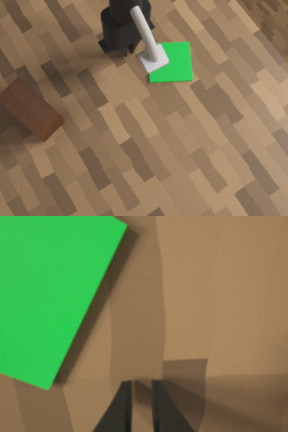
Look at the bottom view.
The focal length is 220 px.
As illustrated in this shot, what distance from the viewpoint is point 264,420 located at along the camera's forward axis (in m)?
0.115

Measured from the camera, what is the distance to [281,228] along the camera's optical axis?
0.080 metres

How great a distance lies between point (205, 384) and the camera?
0.104 metres

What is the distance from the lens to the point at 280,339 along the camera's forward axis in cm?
9.8

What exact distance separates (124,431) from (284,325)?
7.8cm

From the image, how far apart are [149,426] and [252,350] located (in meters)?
0.062

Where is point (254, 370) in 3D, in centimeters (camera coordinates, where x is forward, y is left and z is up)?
(10.3, -5.1, -2.1)

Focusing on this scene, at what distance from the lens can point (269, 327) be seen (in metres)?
0.095

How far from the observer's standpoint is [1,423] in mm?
104

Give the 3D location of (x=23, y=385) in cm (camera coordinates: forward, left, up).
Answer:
(9.8, 5.2, -2.7)

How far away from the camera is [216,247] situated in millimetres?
81

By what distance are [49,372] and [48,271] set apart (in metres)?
0.041

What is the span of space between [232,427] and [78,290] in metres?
0.102

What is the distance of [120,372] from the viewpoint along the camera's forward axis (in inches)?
3.87

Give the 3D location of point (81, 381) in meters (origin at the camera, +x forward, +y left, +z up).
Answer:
(0.099, 0.028, -0.025)

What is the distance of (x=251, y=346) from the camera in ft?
0.321
